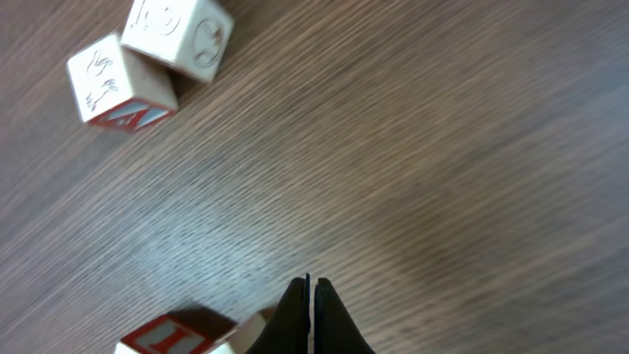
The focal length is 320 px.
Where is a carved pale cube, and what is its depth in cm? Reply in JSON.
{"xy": [121, 85], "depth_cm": 13.4}
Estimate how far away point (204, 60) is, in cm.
14.5
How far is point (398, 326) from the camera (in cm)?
13.3
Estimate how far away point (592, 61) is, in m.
0.12
